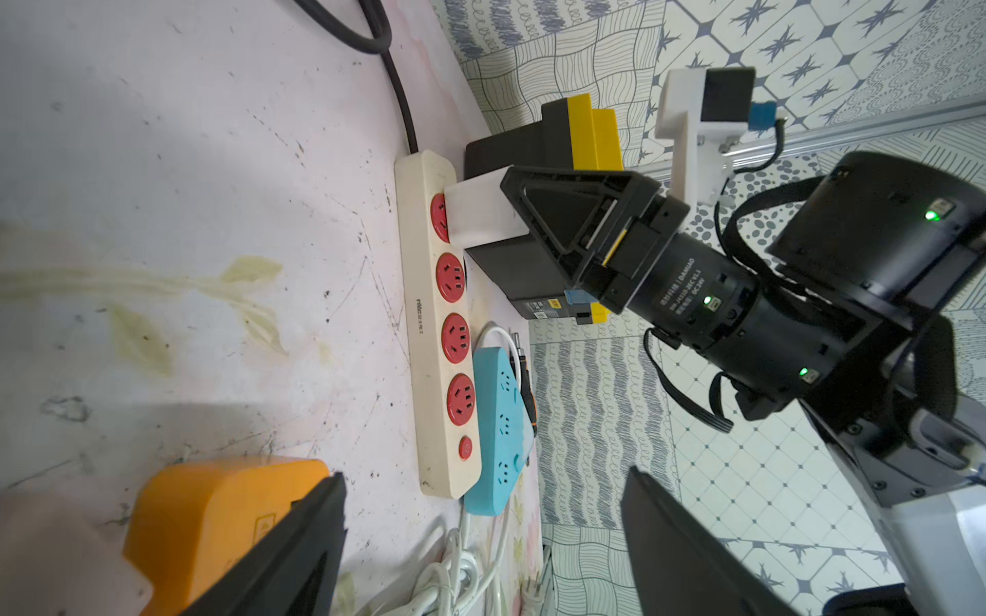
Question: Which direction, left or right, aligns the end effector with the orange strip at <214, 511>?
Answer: Left.

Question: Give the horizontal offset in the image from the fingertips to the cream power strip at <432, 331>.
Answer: 40 mm left.

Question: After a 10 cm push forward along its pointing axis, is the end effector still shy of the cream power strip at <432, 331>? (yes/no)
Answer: Yes.

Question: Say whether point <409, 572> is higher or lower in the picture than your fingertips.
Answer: Lower.

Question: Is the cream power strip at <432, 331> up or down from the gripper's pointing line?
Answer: Down.

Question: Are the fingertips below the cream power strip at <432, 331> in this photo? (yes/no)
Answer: Yes.

